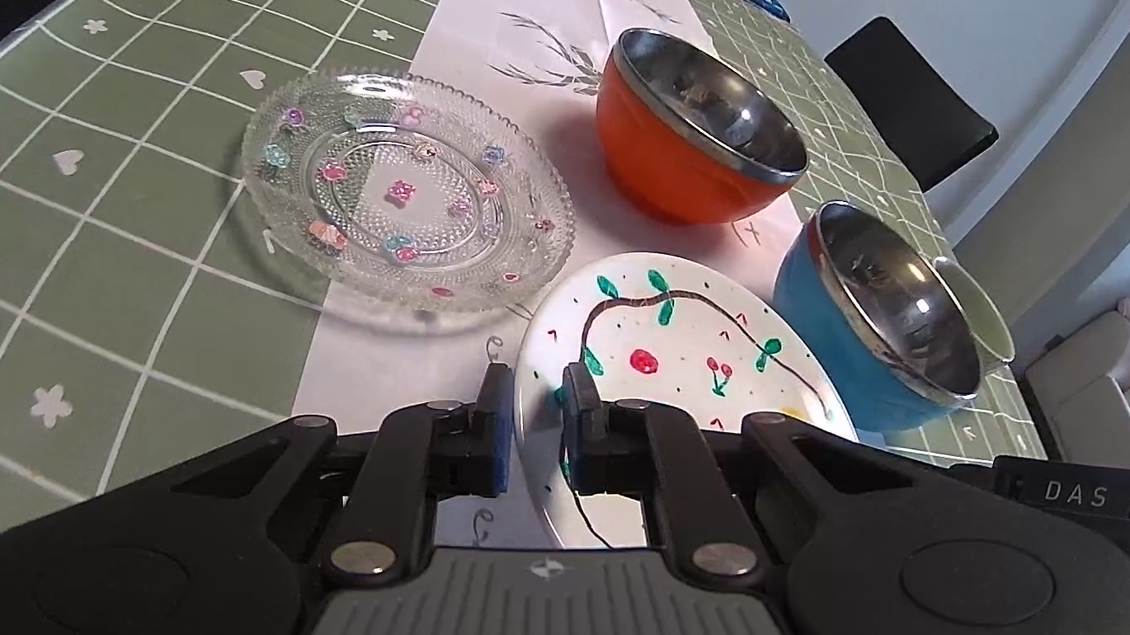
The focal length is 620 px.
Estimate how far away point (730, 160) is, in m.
0.29
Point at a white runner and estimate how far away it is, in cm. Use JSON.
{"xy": [527, 12], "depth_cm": 48.3}
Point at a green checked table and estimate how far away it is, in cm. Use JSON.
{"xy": [89, 194], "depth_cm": 18.9}
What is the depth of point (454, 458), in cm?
9.7
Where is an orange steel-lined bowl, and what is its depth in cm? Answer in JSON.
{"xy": [696, 132], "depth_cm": 28.4}
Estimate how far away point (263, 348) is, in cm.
18.8
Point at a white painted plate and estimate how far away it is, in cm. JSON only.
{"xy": [675, 350], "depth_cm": 20.7}
